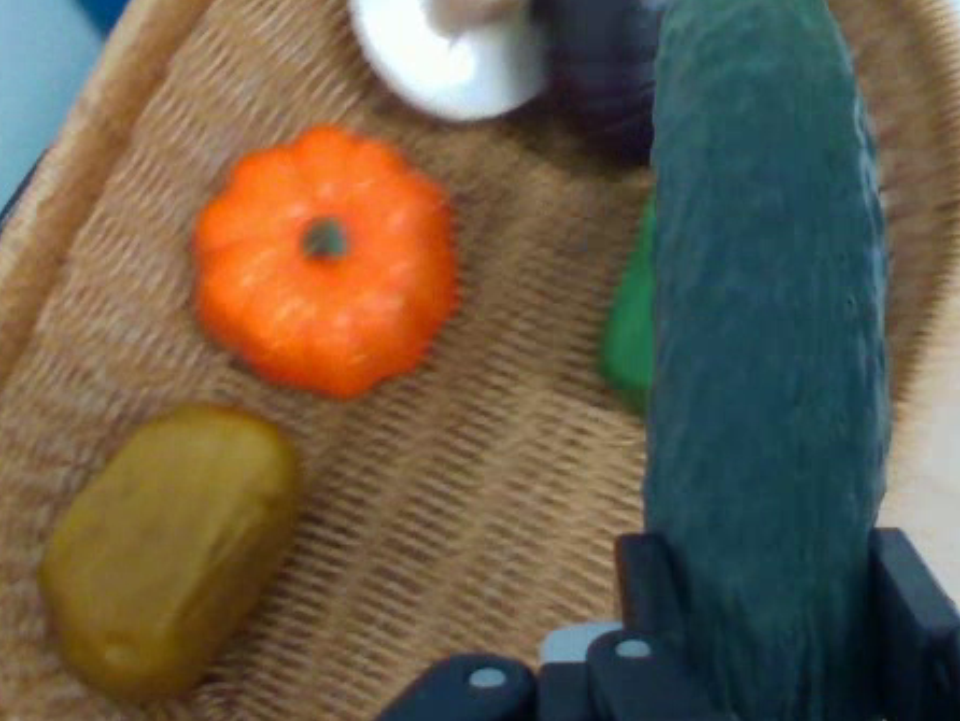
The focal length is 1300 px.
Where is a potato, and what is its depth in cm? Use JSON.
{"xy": [164, 552], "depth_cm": 38.0}
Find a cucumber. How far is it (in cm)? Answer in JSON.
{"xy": [763, 373], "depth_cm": 16.6}
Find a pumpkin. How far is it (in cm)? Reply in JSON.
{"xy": [326, 261], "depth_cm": 38.7}
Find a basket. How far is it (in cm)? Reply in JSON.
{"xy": [78, 287], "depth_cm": 40.8}
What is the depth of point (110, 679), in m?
0.380
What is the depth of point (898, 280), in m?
0.391
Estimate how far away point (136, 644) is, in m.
0.376
